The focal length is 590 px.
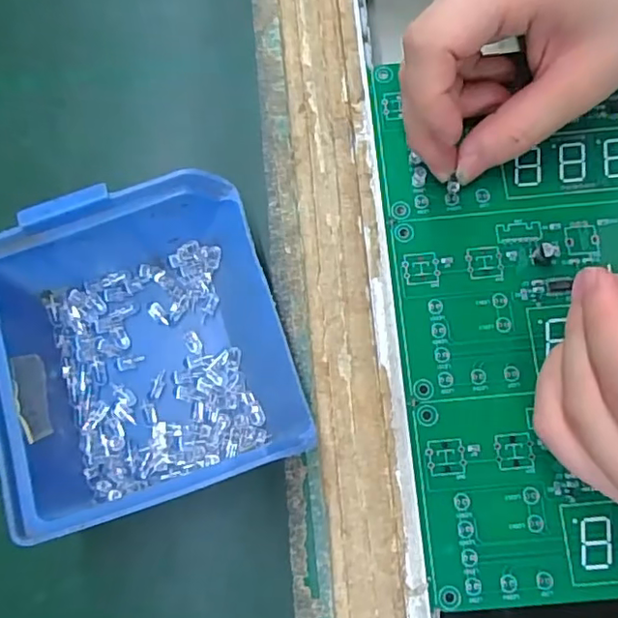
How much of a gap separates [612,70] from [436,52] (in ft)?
0.23

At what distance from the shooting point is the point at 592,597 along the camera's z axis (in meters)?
0.21

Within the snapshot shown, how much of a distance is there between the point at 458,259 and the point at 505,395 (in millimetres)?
59

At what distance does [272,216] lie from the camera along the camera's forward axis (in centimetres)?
24.3

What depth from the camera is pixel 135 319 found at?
23.4 cm

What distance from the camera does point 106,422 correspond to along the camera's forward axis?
0.733 feet

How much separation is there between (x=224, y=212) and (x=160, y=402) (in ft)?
0.25

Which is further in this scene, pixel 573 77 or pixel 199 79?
pixel 199 79

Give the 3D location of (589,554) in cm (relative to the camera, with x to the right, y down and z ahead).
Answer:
(10.5, 9.2, 21.5)

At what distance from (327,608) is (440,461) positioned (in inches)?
2.67

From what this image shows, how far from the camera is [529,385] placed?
231 mm

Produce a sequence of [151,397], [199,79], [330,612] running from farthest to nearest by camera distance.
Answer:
[199,79] > [151,397] > [330,612]

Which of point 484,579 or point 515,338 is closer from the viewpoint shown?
point 484,579

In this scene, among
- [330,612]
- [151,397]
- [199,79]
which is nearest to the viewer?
[330,612]

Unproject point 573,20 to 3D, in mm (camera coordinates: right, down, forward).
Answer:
(91, -98, 202)

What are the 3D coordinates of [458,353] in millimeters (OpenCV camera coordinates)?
(61, 18, 236)

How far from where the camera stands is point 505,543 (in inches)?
8.54

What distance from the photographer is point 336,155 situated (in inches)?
9.85

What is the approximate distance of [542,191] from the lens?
9.94 inches

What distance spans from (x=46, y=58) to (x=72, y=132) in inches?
1.54

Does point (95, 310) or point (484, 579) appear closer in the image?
point (484, 579)

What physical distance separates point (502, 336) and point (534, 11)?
117 mm

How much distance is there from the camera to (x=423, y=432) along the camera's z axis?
0.23 meters
